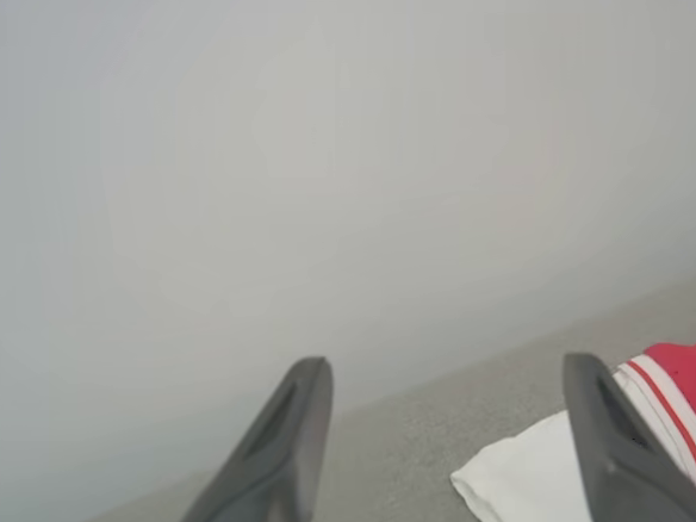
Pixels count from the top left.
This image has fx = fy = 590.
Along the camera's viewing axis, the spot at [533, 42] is 16.7 inches out.
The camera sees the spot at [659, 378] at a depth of 11.4 inches.
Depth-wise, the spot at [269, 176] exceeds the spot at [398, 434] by 4.3 inches.
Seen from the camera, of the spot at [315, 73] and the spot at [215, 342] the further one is the spot at [215, 342].
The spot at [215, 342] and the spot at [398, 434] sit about 8.2 inches from each other.
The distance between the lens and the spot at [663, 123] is 18.6 inches.
